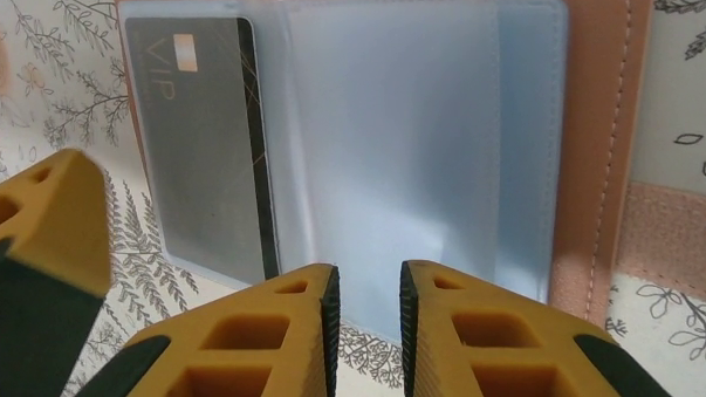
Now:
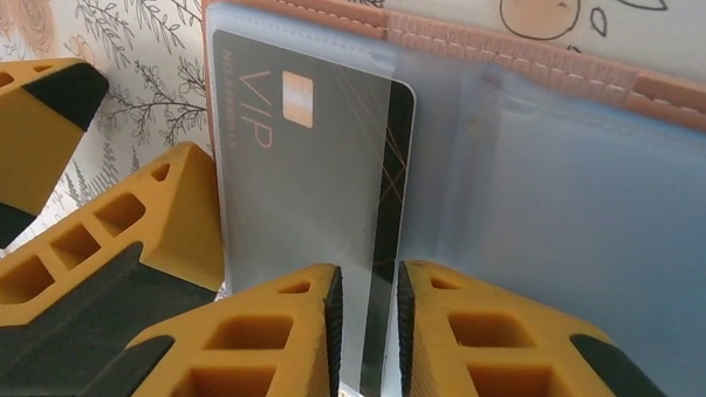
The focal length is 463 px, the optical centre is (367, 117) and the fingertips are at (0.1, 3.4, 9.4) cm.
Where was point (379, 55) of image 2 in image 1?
[229, 5]
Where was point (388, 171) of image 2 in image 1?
[247, 85]
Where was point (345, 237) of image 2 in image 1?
[231, 149]
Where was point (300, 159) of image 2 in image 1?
[198, 101]
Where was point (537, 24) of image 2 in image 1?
out of view
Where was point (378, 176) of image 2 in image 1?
[242, 91]
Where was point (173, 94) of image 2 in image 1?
[109, 90]
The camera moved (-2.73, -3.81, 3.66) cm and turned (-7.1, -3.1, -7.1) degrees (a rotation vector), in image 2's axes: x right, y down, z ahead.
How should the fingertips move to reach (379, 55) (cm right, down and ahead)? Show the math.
Match in image 1: (229, 5)
Lens distortion: small
Corrected for the turn = (229, 5) rotated by (7.1, 3.1, 7.1) degrees = (270, -71)
Shift in y = -71 - 55 = -126 px
Pixels from centre = -71 - 117 = -188 px
Depth = (focal length * move down - pixels from centre * move ahead) / shift = (463 * (-3.81) - (-188) * 3.66) / (-126) = (-1764.03 - (-688.08)) / (-126) = -1075.95 / (-126) = 8.5 cm
Right of the camera = (x - centre x) * depth / focal length = (379 - 367) * 8.5 / 463 = 0.2 cm
Down from the camera = (y - centre y) * depth / focal length = (55 - 117) * 8.5 / 463 = -1.1 cm
Offset = (right, down, depth) - fingertips = (0.2, -1.1, 8.5) - (0.1, 3.4, 9.4) = (0.1, -4.5, -0.9) cm
Would closing now pinch that exact spot? no
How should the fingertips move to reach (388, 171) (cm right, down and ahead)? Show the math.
Match in image 1: (247, 85)
Lens distortion: small
Corrected for the turn = (247, 85) rotated by (7.1, 3.1, 7.1) degrees = (280, 14)
Shift in y = 14 - 171 = -157 px
Pixels from centre = 14 - 117 = -103 px
Depth = (focal length * move down - pixels from centre * move ahead) / shift = (463 * (-3.81) - (-103) * 3.66) / (-157) = (-1764.03 - (-376.98)) / (-157) = -1387.05 / (-157) = 8.8 cm
Right of the camera = (x - centre x) * depth / focal length = (388 - 367) * 8.8 / 463 = 0.4 cm
Down from the camera = (y - centre y) * depth / focal length = (171 - 117) * 8.8 / 463 = 1.0 cm
Offset = (right, down, depth) - fingertips = (0.4, 1.0, 8.8) - (0.1, 3.4, 9.4) = (0.3, -2.4, -0.6) cm
Would closing now pinch that exact spot? no
